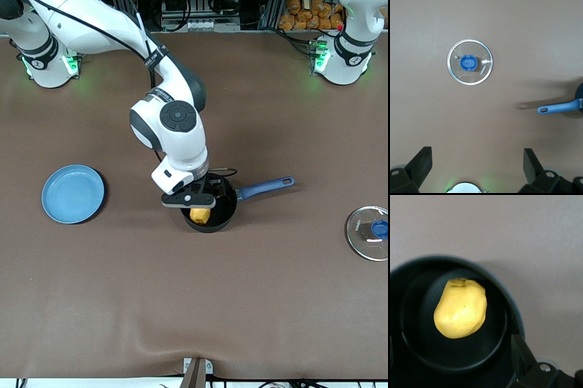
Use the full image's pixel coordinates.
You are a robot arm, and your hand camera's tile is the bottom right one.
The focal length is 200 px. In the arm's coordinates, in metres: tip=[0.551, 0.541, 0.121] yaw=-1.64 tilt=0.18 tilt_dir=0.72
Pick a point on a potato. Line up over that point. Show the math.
Potato: pixel (460, 308)
Where the gripper would land: (460, 323)
Error right in the image: about 0.000 m
Error up in the image: about 0.015 m
Image right, in the arm's axes = (cos(yaw), sin(yaw)) = (cos(-1.64), sin(-1.64)) = (-0.069, -0.998)
Image up, in the arm's axes = (-sin(yaw), cos(yaw)) = (0.998, -0.069)
Move = error right * image right + error up * image up = 0.000 * (-0.069, -0.998) + 0.015 * (0.998, -0.069) = (0.015, -0.001) m
New position = tip + move = (0.551, 0.541) + (0.015, -0.001) = (0.566, 0.540) m
Distance to move = sqrt(0.015^2 + (-0.001)^2) = 0.015 m
Lined up to begin with (within 0.02 m)? 0.015 < 0.02, so yes
